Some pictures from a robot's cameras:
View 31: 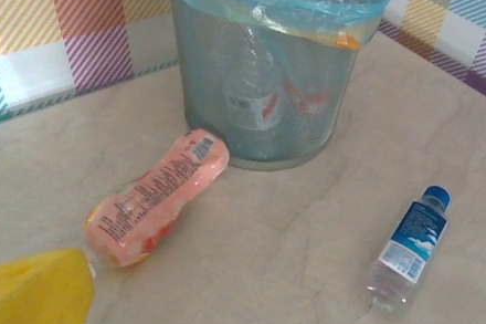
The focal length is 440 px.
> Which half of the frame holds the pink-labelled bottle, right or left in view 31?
left
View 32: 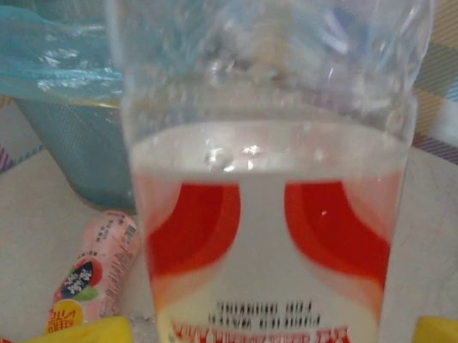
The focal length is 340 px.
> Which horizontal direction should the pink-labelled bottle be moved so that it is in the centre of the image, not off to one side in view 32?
right
